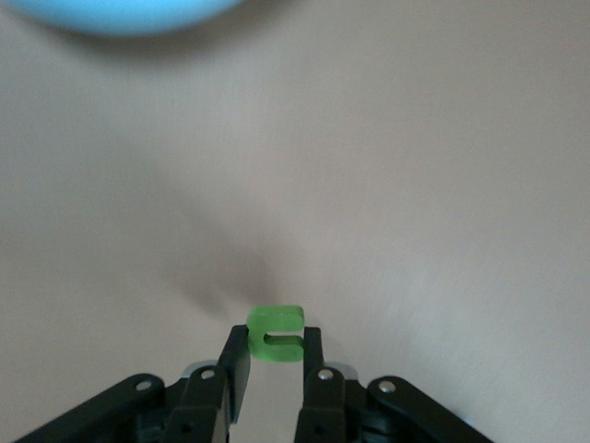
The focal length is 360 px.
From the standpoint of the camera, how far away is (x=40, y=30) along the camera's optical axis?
0.172m

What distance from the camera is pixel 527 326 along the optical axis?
0.203 m

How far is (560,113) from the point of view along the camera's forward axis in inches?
7.59

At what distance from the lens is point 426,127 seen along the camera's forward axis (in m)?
0.189

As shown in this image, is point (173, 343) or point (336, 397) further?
point (173, 343)

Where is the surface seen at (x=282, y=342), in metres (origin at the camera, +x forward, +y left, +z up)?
(0.149, 0.006, -0.049)

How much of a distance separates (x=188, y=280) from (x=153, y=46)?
11.9cm

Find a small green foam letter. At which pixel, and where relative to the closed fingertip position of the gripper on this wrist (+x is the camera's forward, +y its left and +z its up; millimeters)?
(257, 331), offset (-16, 6, 18)

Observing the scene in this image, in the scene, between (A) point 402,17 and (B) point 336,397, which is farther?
(A) point 402,17

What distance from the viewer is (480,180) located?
19.3cm

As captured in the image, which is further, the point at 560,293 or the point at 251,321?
the point at 560,293

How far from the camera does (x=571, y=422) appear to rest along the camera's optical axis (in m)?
0.210

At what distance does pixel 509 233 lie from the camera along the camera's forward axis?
0.647ft

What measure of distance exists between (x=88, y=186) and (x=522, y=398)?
0.879 feet

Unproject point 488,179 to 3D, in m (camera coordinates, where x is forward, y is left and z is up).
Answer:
(0.194, -0.104, 0.025)

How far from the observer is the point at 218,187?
185mm

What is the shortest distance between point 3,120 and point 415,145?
208 mm

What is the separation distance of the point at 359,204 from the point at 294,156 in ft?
0.141
